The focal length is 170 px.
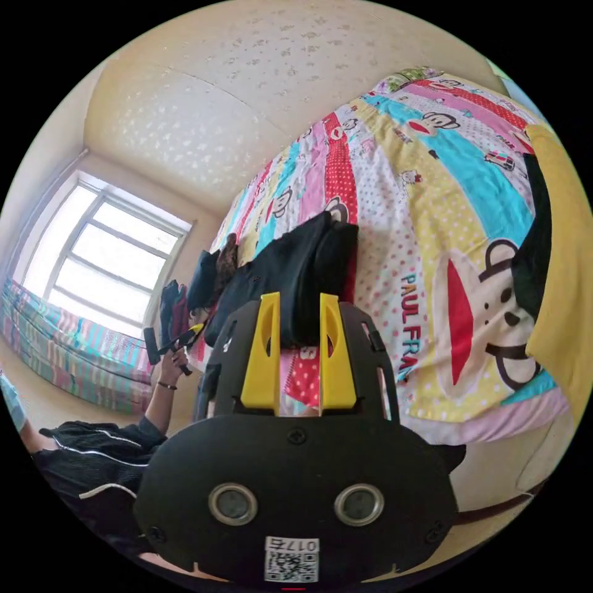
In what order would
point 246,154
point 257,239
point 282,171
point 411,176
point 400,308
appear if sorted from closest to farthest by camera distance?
point 400,308 < point 411,176 < point 257,239 < point 282,171 < point 246,154

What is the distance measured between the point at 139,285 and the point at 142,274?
11.3cm

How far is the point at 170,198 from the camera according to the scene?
4.418 ft

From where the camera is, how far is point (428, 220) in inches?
7.48

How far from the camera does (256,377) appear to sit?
6.7 cm

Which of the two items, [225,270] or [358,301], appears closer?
[358,301]

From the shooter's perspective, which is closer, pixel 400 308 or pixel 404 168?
pixel 400 308

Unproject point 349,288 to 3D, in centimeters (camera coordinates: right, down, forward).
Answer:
(8.2, -1.9, 25.0)

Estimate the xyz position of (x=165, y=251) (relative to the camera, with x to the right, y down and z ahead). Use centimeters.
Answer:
(-136.1, -52.3, 147.8)

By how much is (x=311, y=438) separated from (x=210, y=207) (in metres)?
2.099

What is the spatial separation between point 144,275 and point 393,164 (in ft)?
6.353

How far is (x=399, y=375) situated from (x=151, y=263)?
6.526 feet

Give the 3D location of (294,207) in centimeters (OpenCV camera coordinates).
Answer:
(-0.2, -30.3, 51.0)

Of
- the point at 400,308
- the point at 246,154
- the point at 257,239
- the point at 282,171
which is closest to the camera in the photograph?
the point at 400,308

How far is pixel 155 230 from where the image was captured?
55.00 inches

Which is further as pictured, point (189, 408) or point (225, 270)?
point (189, 408)

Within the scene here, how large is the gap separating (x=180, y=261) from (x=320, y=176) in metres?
1.502

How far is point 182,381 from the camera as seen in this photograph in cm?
122.8

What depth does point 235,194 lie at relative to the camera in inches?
56.74

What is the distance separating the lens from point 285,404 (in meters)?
0.269

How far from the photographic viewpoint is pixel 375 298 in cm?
21.4

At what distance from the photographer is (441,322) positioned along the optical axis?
0.468ft

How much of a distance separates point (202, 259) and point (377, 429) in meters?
0.731
